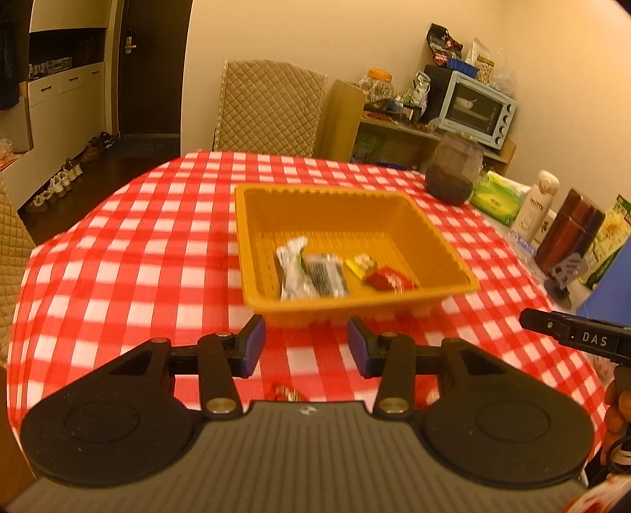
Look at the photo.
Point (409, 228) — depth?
approximately 43.3 cm
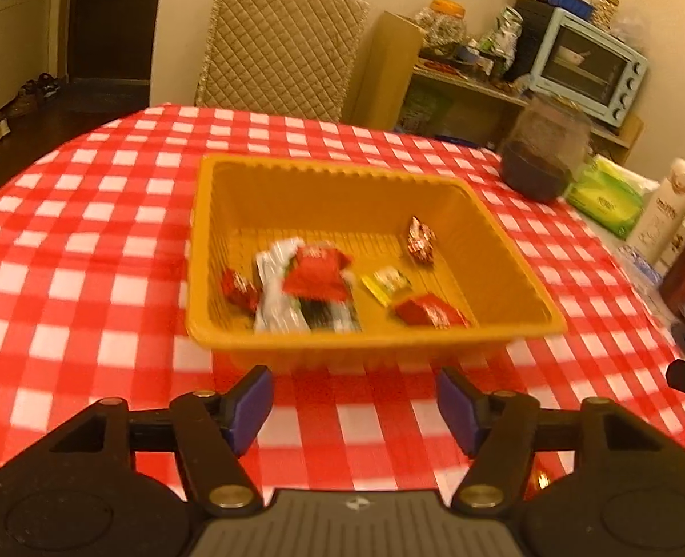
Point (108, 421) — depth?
approximately 8.1 cm
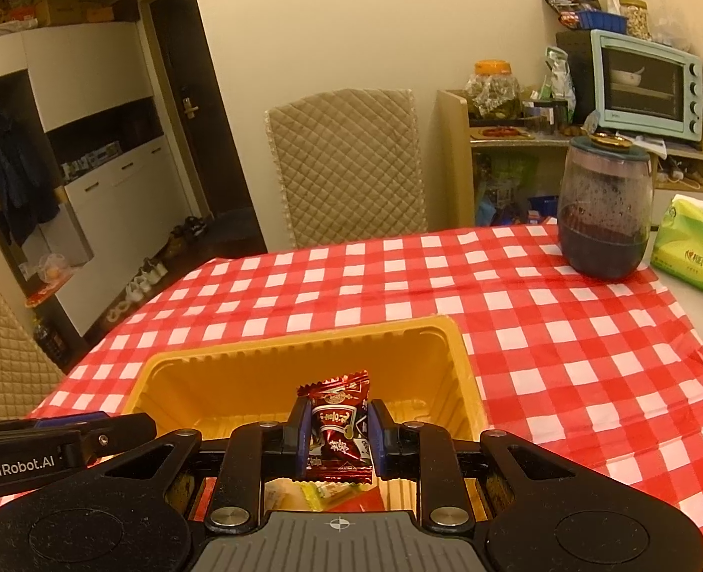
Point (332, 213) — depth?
approximately 113.0 cm
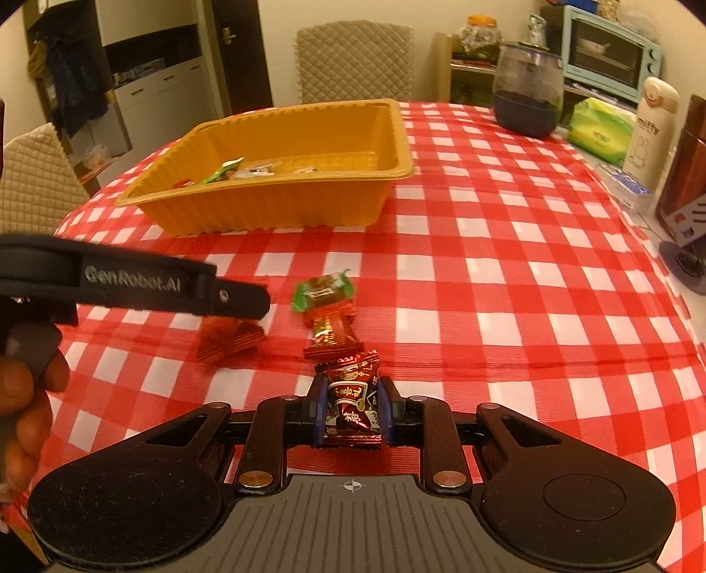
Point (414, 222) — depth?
approximately 28.5 cm
